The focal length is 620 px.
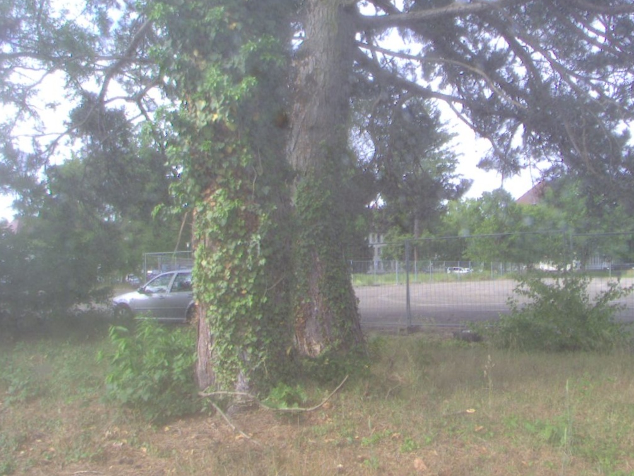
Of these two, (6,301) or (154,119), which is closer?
(154,119)

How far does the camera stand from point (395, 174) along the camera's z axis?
45.0ft

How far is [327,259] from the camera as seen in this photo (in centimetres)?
703

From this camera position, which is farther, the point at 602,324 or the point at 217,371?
the point at 602,324

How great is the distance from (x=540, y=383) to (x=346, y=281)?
7.89 feet

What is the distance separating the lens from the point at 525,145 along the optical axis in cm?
1280

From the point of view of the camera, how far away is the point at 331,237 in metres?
7.15

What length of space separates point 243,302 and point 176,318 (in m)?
10.3

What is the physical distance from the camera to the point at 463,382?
240 inches

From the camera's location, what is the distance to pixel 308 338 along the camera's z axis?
22.6 ft

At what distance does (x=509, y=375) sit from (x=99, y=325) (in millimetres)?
9118

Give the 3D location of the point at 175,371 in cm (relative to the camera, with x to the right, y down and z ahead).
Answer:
(-111, 101, 487)

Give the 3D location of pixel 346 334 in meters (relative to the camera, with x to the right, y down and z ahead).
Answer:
(0.34, 1.04, 6.90)

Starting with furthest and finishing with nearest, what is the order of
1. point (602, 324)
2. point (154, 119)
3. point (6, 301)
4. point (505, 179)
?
point (505, 179), point (6, 301), point (602, 324), point (154, 119)

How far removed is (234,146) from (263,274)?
0.96m

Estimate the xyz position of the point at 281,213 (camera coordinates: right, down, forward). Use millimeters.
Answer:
(-289, -185, 5114)

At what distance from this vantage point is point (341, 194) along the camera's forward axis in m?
7.54

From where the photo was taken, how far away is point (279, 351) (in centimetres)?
489

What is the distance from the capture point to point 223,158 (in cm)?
476

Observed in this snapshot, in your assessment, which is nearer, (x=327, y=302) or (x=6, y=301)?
(x=327, y=302)

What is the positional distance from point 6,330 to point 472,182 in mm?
10849

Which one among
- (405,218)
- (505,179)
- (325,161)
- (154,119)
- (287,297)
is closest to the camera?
(154,119)

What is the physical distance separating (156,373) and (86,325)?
847 cm
